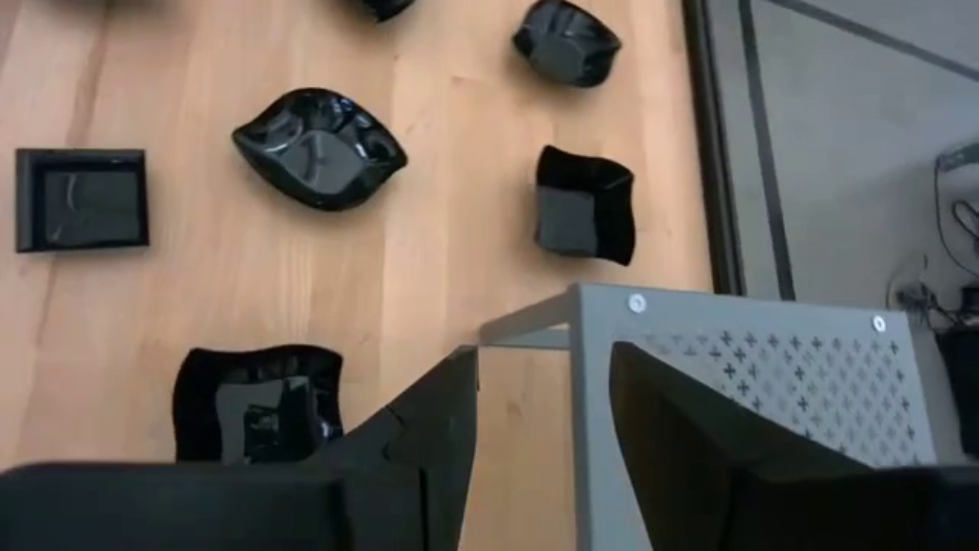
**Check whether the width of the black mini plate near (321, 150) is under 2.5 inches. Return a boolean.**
False

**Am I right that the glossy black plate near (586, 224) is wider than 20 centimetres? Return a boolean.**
False

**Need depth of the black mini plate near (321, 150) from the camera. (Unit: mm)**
Approximately 332 millimetres.

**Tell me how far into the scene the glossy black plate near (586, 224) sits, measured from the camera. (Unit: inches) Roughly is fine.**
I'd say 16 inches.

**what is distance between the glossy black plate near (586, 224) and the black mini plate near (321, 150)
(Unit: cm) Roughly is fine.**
That's roughly 20 centimetres.

